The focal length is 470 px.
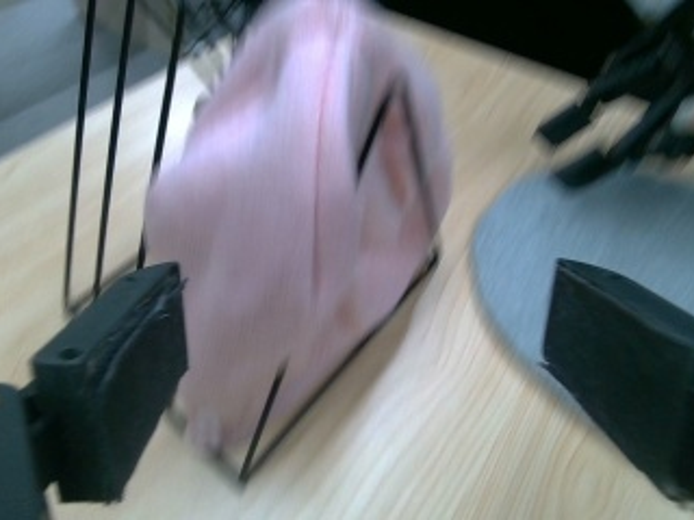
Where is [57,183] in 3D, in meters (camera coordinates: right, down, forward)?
(-0.227, -0.060, 0.351)

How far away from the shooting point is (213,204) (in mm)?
144

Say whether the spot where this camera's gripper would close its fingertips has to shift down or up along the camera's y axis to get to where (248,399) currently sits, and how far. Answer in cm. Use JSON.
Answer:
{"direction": "down", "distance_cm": 5.4}

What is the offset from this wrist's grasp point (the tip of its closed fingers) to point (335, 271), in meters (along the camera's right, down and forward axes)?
(-0.007, -0.003, 0.040)

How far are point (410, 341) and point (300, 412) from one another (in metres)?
0.08

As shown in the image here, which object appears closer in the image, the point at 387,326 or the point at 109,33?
the point at 387,326

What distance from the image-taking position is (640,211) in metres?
0.36

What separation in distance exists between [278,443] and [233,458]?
24 mm

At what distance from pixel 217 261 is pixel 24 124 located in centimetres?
148.4

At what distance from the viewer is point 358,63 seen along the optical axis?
0.13 metres

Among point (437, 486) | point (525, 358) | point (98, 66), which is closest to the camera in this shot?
point (437, 486)

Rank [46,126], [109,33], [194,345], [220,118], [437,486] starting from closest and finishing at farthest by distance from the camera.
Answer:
1. [220,118]
2. [194,345]
3. [437,486]
4. [46,126]
5. [109,33]

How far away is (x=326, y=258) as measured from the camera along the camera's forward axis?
14.6 cm

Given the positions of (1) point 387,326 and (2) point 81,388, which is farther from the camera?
(1) point 387,326

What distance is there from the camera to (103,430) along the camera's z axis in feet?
0.21

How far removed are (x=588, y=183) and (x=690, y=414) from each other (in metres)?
0.29

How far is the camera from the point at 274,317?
0.16 meters

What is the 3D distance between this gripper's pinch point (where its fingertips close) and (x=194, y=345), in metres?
0.09

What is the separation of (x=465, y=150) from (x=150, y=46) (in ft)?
4.98

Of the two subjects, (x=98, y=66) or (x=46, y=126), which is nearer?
(x=46, y=126)

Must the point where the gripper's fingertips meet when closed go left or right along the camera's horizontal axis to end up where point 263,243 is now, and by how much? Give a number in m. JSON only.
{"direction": "left", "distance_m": 0.028}

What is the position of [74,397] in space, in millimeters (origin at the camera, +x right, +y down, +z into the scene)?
(-37, 19, 61)

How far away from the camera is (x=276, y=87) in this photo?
13.3cm

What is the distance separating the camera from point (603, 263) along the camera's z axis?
1.087ft

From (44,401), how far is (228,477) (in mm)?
194

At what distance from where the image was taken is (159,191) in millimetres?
153

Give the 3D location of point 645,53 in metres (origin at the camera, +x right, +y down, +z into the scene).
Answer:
(0.199, -0.139, 0.326)
